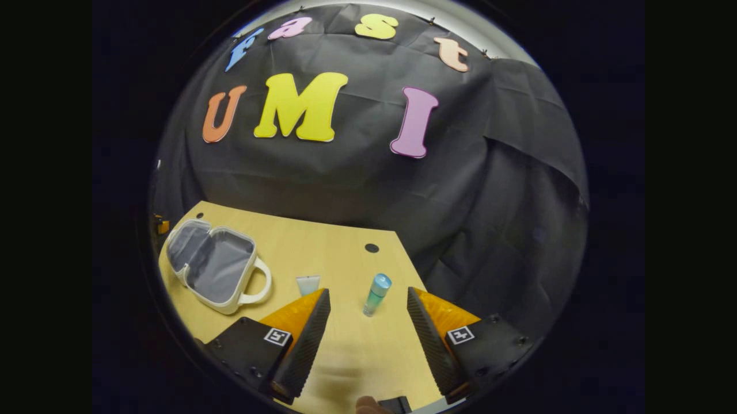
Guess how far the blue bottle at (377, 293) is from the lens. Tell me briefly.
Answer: Looks like 36.4 cm.
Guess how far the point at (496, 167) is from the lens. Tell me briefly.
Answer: Looks like 73.0 cm.
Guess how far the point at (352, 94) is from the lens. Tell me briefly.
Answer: Looks like 54.4 cm.
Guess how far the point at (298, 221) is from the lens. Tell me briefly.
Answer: Looks like 75.5 cm.
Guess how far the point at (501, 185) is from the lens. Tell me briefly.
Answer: Looks like 72.4 cm.
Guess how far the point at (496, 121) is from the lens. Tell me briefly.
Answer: Looks like 63.7 cm.
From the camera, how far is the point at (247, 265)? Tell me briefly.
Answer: Roughly 38.4 cm from the viewpoint.
